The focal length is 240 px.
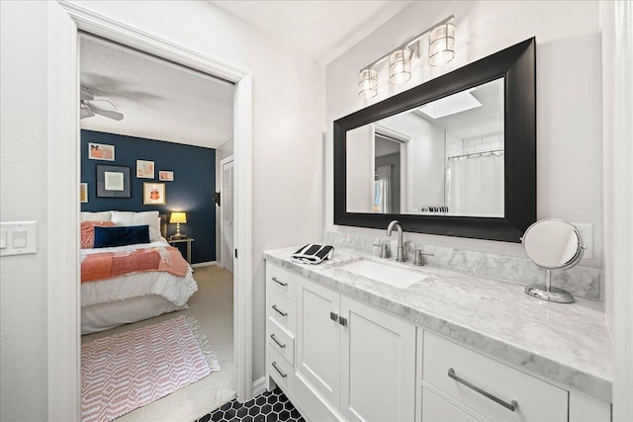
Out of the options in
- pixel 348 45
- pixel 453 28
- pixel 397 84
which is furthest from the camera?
pixel 348 45

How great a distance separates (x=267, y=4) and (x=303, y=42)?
394 millimetres

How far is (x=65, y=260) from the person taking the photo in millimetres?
1018

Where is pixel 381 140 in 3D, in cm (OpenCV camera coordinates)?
(44, -48, 162)

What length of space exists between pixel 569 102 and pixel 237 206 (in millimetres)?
1674

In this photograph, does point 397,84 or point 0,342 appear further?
point 397,84

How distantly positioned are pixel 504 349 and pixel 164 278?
3.01 meters

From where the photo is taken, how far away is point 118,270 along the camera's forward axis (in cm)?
238

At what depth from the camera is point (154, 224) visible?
4.22 meters

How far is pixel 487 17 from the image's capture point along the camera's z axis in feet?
3.67

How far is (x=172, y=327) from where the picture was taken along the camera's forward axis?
244 cm

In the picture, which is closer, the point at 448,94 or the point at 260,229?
the point at 448,94

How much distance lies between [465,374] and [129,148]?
17.9 feet

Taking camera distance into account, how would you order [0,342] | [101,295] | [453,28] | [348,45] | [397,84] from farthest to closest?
1. [101,295]
2. [348,45]
3. [397,84]
4. [453,28]
5. [0,342]

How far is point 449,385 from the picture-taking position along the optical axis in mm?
704

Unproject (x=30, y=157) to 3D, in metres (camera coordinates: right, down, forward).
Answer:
(-1.17, -0.22, 0.96)

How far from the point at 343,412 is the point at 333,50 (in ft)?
7.50

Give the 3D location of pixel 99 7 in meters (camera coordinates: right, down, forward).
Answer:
(-1.01, -0.95, 1.10)

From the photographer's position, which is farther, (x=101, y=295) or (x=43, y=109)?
(x=101, y=295)

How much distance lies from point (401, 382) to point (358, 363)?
21 centimetres

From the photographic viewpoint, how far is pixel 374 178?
65.9 inches

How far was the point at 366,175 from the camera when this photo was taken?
1.73 metres

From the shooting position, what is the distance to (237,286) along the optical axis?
156 centimetres
